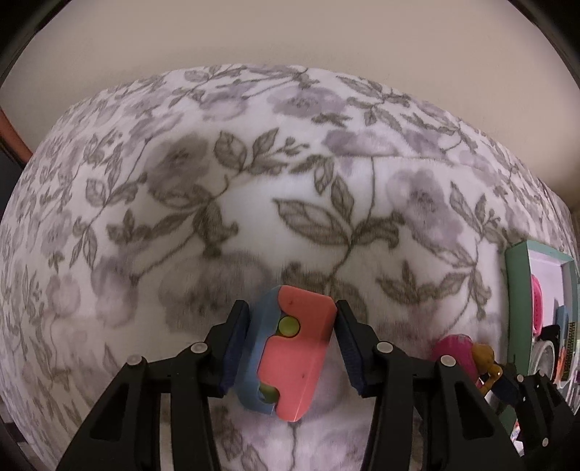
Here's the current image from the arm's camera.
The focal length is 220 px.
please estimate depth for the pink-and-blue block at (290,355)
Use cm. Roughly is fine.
Approximately 10 centimeters.
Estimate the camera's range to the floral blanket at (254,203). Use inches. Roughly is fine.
6 inches from the camera.
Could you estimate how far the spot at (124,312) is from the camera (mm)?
120 millimeters.
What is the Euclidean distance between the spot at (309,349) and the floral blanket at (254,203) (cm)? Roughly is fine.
It's about 10 centimeters.
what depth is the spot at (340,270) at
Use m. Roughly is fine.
The depth is 0.14 meters.
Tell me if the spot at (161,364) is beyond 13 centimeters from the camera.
No.
